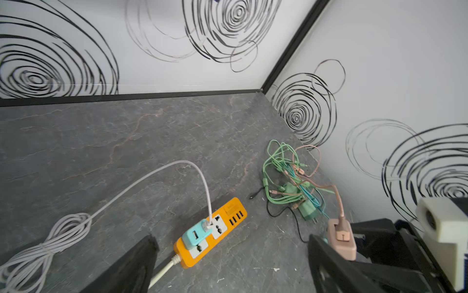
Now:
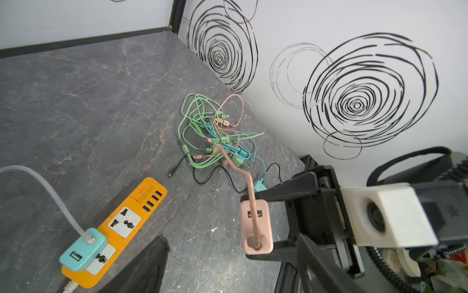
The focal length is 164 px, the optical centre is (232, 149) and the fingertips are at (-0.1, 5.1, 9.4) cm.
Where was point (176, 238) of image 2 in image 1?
[245, 261]
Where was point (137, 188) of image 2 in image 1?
[228, 203]
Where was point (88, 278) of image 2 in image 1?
[189, 258]
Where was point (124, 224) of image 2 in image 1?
[216, 228]
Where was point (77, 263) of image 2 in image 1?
[195, 241]
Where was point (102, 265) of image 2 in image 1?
[198, 253]
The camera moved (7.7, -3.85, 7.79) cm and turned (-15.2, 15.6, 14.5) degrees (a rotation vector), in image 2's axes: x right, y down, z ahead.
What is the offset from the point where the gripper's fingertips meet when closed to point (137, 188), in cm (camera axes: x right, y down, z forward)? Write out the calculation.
In image 1: (228, 203)
Lens distortion: small
With the camera's turn undone = (228, 203) rotated by (15.2, -15.6, -14.5) degrees = (192, 164)
Shift in x = 192 − 137 = 55 px
Pixels from centre = 192 − 232 = -40 px
Depth = (focal length × move right − pixels from centre × move ahead) ÷ shift = (164 × 7.7 − (-40) × 7.79) ÷ 55 = (1262.8 − (-311.6)) ÷ 55 = 1574.4 ÷ 55 = 28.6 cm
Right of the camera ≈ -16.6 cm
Down from the camera ≈ 6.4 cm
Offset = (right, down, depth) − fingertips = (-16.6, 6.4, 28.6) − (-0.1, 5.1, 9.4) = (-16.5, 1.3, 19.2) cm
Would closing now pinch that exact spot? no
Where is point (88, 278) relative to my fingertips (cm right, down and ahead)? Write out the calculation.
In image 1: (189, 258)
Lens distortion: small
With the camera's turn undone = (189, 258) rotated by (15.2, -15.6, -14.5) degrees = (170, 222)
Shift in x = 170 − 88 = 82 px
Pixels from centre = 170 − 232 = -62 px
Depth = (focal length × move right − pixels from centre × move ahead) ÷ shift = (164 × 7.7 − (-62) × 7.79) ÷ 82 = (1262.8 − (-482.98)) ÷ 82 = 1745.78 ÷ 82 = 21.3 cm
Right of the camera ≈ -18.8 cm
Down from the camera ≈ 15.8 cm
Offset = (right, down, depth) − fingertips = (-18.8, 15.8, 21.3) − (-0.1, 5.1, 9.4) = (-18.7, 10.7, 11.9) cm
Would closing now pinch that exact spot? no
